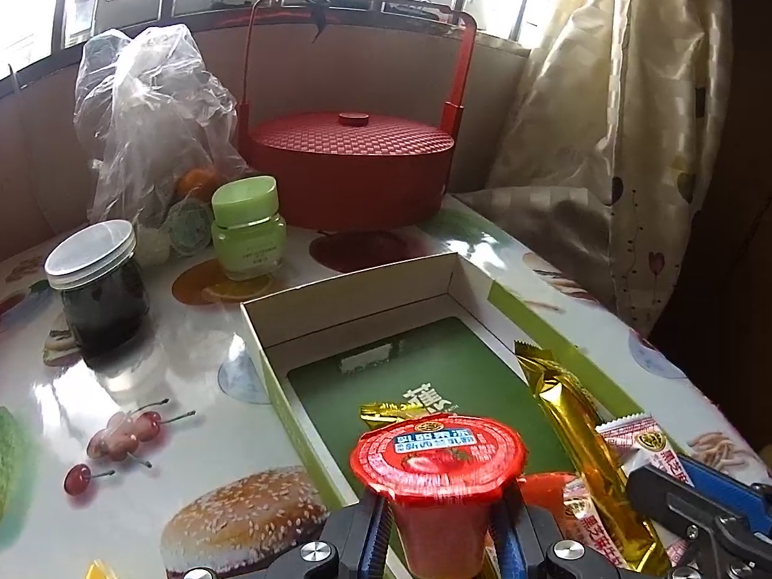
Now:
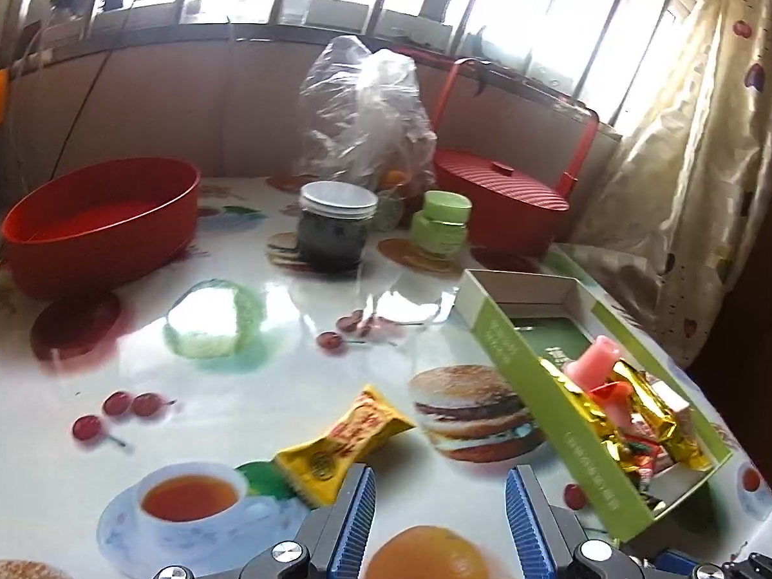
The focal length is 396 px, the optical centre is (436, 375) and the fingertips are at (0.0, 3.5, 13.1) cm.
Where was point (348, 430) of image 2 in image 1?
out of view
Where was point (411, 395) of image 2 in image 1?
[164, 557]
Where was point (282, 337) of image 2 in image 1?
[38, 482]
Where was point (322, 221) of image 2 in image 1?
[72, 293]
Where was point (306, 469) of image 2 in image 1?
out of view
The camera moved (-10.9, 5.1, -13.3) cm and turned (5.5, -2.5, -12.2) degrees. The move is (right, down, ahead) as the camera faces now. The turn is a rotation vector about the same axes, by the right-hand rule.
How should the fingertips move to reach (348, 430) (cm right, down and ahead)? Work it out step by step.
Match in image 1: out of view, so can't triangulate
Estimated depth ≈ 19.9 cm
Right of the camera ≈ -4.5 cm
Down from the camera ≈ 2.9 cm
From the fingertips = (right, down, depth) - fingertips = (-4.5, 2.9, 19.9) - (0.0, 3.5, 13.1) = (-4.5, -0.6, 6.8) cm
Is that point where the fingertips would close? no
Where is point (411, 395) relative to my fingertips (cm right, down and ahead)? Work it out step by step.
Match in image 1: (164, 557)
Lens distortion: too large to triangulate
Estimated depth ≈ 25.8 cm
Right of the camera = (x - centre x) × depth / focal length = (411 - 436) × 25.8 / 396 = -1.6 cm
Down from the camera = (y - centre y) × depth / focal length = (395 - 375) × 25.8 / 396 = 1.3 cm
From the fingertips = (right, down, depth) - fingertips = (-1.6, 1.3, 25.8) - (0.0, 3.5, 13.1) = (-1.6, -2.2, 12.7) cm
Is that point where the fingertips would close? no
